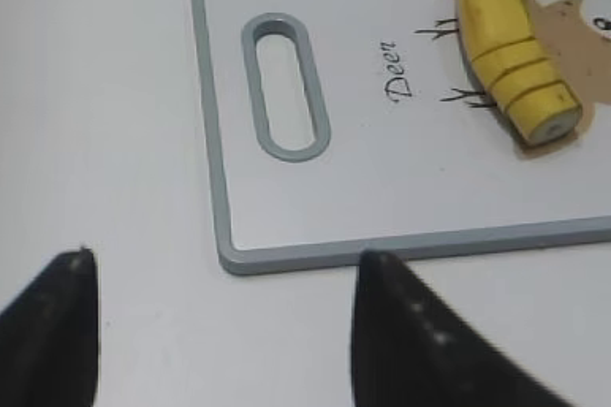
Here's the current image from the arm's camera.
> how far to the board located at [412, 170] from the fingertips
Approximately 11.9 inches.
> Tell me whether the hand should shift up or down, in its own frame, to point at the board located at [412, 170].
Down.
